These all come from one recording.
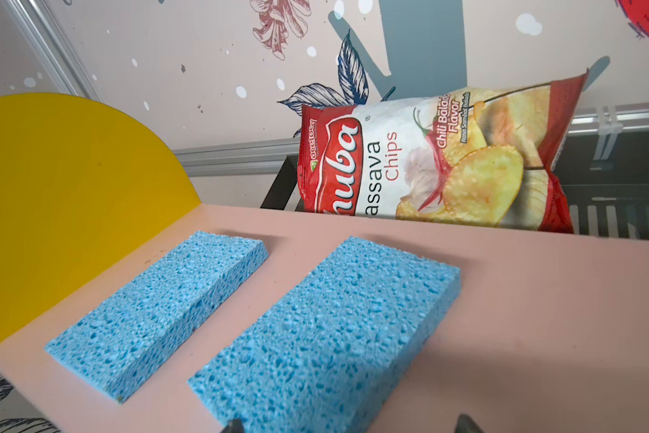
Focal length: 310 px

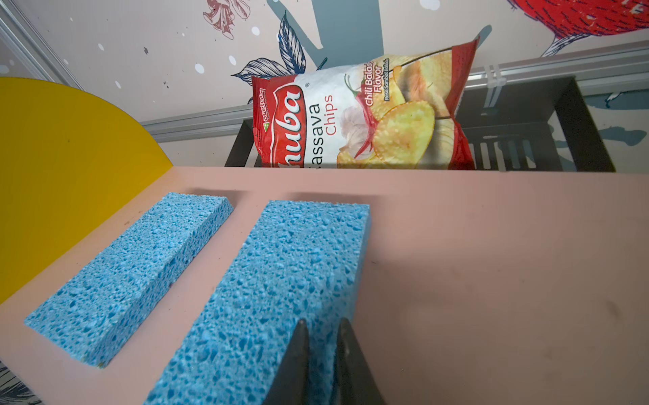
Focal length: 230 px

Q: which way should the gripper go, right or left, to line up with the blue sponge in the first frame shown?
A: left
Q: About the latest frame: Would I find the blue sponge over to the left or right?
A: left
